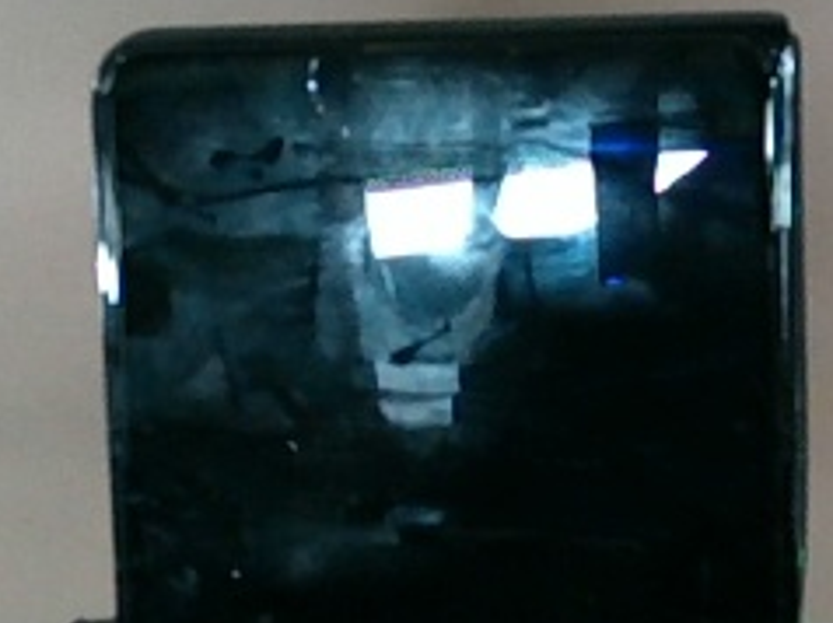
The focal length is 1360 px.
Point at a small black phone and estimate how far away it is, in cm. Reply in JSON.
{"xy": [449, 281], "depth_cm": 13.0}
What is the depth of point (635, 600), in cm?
13.1
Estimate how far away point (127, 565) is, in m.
0.137
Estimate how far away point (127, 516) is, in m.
0.136
